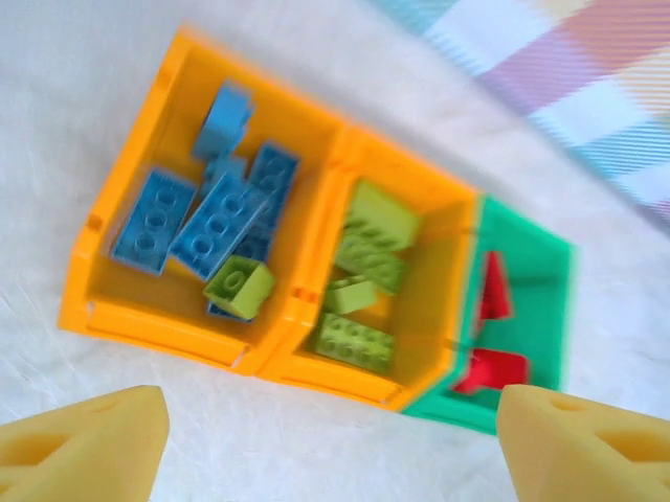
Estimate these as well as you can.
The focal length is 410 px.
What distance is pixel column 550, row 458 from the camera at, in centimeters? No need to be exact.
7 cm
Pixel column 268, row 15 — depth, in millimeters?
349 mm
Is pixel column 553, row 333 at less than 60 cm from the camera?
yes
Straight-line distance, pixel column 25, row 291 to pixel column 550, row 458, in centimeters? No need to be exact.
28 cm
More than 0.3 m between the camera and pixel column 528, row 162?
yes
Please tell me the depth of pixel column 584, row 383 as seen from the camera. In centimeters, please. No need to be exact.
48 cm
